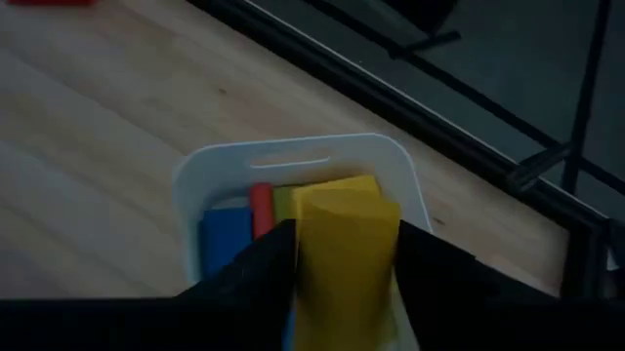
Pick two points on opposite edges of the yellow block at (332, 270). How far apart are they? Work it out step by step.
Physical span ≈ 2.6 cm
Edge pixels: (299, 269), (390, 272)
Span in pixels = √((390 - 299)² + (272 - 269)²) = 91 px
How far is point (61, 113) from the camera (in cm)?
24.4
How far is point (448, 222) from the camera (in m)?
0.29
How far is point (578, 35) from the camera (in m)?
1.92
